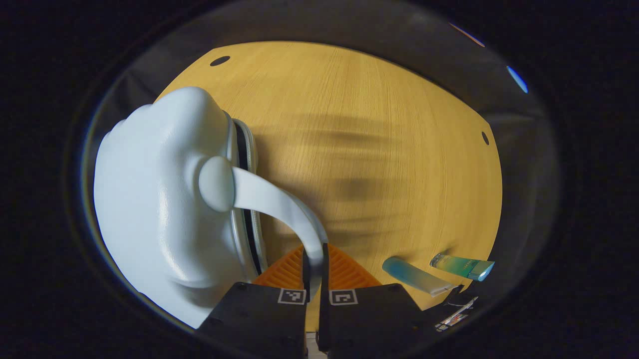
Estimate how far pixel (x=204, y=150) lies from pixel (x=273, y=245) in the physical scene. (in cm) 16.6 centimetres
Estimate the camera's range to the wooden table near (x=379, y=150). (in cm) 24.3 centimetres
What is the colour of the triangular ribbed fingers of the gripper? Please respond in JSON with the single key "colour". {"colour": "orange"}
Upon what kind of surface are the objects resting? The objects are resting on a light wooden tabletop.
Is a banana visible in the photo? No, there is no banana visible in the photo.
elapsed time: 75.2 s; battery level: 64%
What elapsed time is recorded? The recorded elapsed time is 75.2 s.
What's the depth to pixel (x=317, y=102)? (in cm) 24.2 centimetres
